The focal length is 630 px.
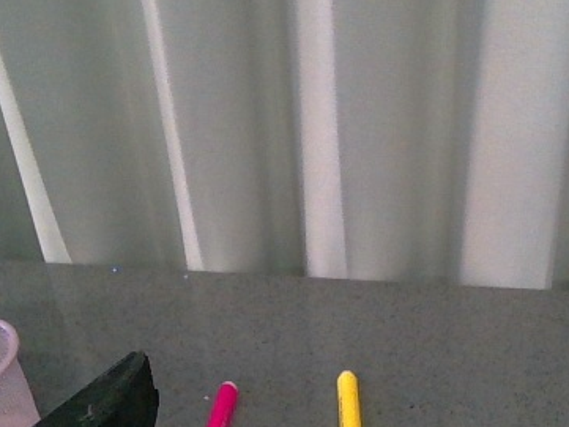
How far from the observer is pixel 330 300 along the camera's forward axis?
2.035ft

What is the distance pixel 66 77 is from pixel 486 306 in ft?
1.50

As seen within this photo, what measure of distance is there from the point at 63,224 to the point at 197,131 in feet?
0.64

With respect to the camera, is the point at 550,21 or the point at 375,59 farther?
the point at 375,59

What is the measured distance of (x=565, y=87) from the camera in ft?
1.66

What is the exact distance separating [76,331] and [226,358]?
0.15 m

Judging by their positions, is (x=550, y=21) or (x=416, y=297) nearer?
(x=550, y=21)

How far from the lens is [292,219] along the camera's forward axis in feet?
2.23

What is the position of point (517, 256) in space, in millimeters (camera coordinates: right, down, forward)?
(233, 42, 605)

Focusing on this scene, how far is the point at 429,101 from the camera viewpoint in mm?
580

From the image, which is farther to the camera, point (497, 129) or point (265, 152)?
point (265, 152)

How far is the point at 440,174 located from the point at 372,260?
0.371 feet

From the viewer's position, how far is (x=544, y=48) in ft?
1.63

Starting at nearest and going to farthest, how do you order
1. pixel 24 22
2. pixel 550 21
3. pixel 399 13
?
pixel 550 21
pixel 399 13
pixel 24 22

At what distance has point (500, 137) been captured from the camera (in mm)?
551

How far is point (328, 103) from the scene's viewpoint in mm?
554

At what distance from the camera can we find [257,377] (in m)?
0.53

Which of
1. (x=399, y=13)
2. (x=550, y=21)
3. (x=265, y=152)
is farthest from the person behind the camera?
(x=265, y=152)

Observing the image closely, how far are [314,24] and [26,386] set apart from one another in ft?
1.15

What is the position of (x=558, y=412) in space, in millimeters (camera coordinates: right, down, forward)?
(212, 154, 460)

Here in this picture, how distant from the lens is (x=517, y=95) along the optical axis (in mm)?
526

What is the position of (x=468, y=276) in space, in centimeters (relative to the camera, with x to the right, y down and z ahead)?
(19.3, 6.6, 63.8)

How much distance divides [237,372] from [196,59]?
0.911ft
